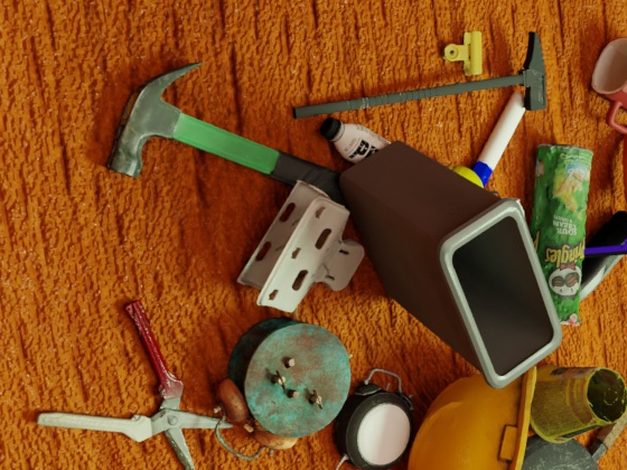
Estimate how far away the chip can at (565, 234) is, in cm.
127.8
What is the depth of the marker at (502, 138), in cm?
125.2
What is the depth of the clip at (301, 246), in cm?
107.4
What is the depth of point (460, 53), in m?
1.196
